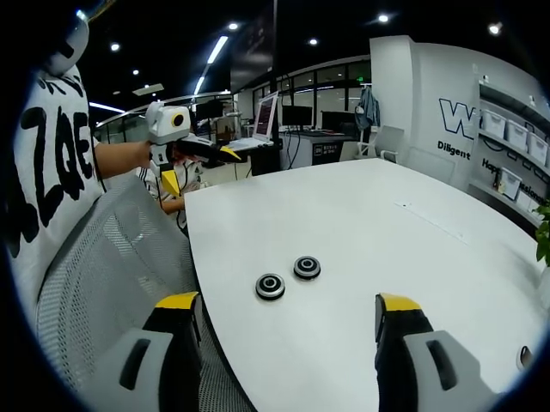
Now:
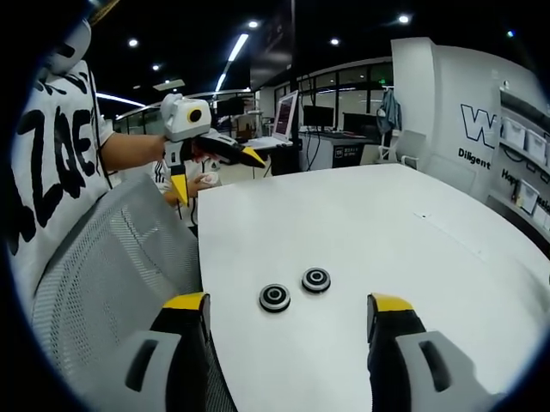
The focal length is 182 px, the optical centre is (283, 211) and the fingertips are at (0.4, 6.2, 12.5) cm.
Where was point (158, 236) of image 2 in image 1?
[150, 238]
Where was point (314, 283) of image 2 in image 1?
[305, 270]
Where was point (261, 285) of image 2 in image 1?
[256, 275]
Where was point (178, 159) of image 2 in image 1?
[165, 158]
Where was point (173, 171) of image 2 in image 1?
[162, 168]
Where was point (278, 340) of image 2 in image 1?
[277, 325]
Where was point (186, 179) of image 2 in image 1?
[176, 177]
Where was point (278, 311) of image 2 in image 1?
[274, 298]
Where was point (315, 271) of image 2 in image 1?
[306, 259]
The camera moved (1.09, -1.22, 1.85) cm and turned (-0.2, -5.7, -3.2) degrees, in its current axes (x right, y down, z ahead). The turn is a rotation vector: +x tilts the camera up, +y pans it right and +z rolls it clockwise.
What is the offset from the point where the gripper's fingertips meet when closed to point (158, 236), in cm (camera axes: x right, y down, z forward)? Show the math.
Same point in image 1: (150, 238)
Lens distortion: too large to triangulate
Estimated depth ~ 25.8 cm
Right of the camera ~ -21.5 cm
Down from the camera ~ 4.4 cm
From the fingertips = (right, down, depth) - fingertips = (-21.5, 4.4, 25.8) - (0.4, 6.2, 12.5) = (-21.9, -1.8, 13.3) cm
Would closing now pinch that exact spot? no
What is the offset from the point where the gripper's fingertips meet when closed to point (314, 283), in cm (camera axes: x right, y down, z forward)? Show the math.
Same point in image 1: (305, 270)
Lens distortion: too large to triangulate
Estimated depth ~ 24.6 cm
Right of the camera ~ 4.4 cm
Down from the camera ~ 10.5 cm
From the fingertips = (right, down, depth) - fingertips = (4.4, 10.5, 24.6) - (0.4, 6.2, 12.5) = (4.0, 4.3, 12.1) cm
Would closing now pinch that exact spot? no
